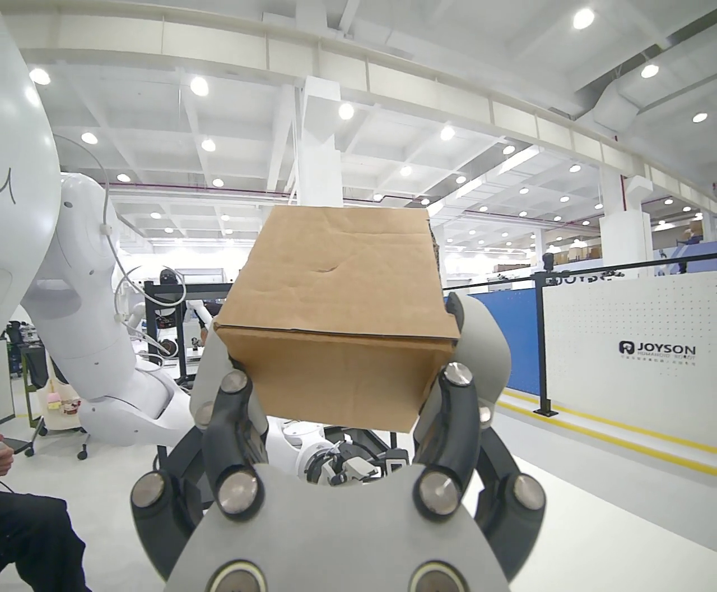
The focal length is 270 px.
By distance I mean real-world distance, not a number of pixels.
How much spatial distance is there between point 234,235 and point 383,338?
614.7 cm

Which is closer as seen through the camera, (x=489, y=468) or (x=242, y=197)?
(x=489, y=468)

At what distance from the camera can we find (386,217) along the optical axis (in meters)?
0.12

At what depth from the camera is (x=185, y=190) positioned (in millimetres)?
4580

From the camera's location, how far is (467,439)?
6.7 cm

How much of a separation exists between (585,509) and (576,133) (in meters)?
5.42

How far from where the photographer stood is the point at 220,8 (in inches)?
105.28

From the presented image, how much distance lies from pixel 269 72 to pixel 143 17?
1352 mm

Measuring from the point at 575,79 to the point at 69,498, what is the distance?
637.2 cm

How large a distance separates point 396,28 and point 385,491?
4352 mm

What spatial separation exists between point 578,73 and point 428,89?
203.7 centimetres

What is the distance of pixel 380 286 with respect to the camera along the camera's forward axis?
0.323ft

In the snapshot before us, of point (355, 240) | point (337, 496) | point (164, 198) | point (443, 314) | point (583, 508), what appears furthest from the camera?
point (164, 198)

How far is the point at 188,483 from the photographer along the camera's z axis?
0.07 meters

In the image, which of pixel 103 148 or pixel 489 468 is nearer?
pixel 489 468

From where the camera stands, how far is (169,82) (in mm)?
2984

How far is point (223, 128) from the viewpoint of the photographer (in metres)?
3.66

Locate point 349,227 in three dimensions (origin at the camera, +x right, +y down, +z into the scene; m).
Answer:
(-0.001, -0.029, 0.120)

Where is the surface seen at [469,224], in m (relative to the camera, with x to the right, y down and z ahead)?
(2.689, -1.570, 6.058)

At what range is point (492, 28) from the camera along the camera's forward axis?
2856 millimetres

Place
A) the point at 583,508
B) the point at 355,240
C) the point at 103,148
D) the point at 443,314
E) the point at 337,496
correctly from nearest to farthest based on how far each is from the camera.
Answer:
1. the point at 337,496
2. the point at 443,314
3. the point at 355,240
4. the point at 583,508
5. the point at 103,148

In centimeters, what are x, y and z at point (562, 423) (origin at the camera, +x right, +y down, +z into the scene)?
(151.9, 92.3, 185.3)

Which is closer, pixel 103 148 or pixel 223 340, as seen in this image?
pixel 223 340
